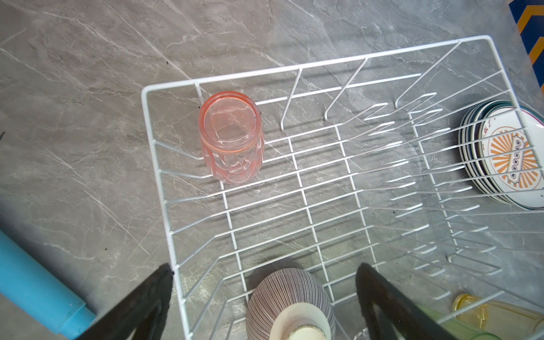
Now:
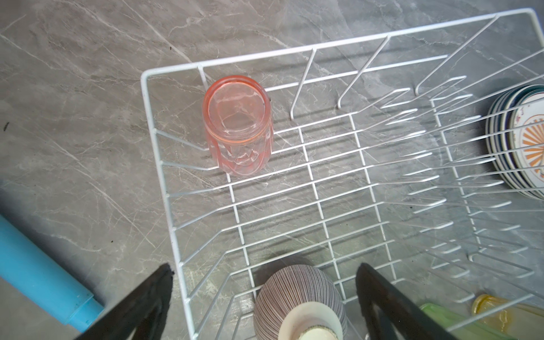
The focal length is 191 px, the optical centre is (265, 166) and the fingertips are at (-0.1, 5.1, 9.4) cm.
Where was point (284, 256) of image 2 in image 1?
[275, 260]
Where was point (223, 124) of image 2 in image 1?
[217, 134]
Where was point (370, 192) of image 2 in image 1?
[356, 198]
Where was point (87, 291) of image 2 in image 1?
[79, 299]
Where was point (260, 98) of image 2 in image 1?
[252, 112]
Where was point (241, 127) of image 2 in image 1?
[234, 138]
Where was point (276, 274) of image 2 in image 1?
[268, 278]
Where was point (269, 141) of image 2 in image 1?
[261, 151]
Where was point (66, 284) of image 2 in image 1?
[59, 292]
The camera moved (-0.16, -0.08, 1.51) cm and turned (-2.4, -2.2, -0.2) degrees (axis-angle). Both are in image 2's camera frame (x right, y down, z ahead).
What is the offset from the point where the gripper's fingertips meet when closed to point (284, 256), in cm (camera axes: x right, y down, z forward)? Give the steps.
Match in image 1: (275, 260)
Lens distortion: small
With the camera's turn undone = (275, 260) rotated by (2.4, 2.2, 0.2) degrees = (282, 251)
Disparity in y = 251 − 256 = -5 px, too small to triangulate
Estimated depth ≈ 25.7 cm
Right of the camera ≈ 2.6 cm
Down from the camera ≈ 11.3 cm
From the fingertips = (right, down, depth) − fingertips = (2.6, 11.3, 25.7) − (-0.1, 5.1, 9.4) = (2.7, 6.2, 16.3) cm
Would closing now pinch that exact spot? no
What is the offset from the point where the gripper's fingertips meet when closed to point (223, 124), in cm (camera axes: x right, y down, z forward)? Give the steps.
Match in image 1: (217, 134)
Lens distortion: small
With the camera's turn undone = (217, 134) rotated by (2.4, 2.2, 0.2) degrees = (225, 126)
Disparity in x = 225 − 223 = 2 px, too small to triangulate
Estimated depth ≈ 16.8 cm
Right of the camera ≈ -3.7 cm
Down from the camera ≈ -3.5 cm
From the fingertips = (right, down, depth) − fingertips = (-3.7, -3.5, 16.8) − (-0.1, 5.1, 9.4) = (-3.6, -8.6, 7.4) cm
Would closing now pinch that exact spot? no
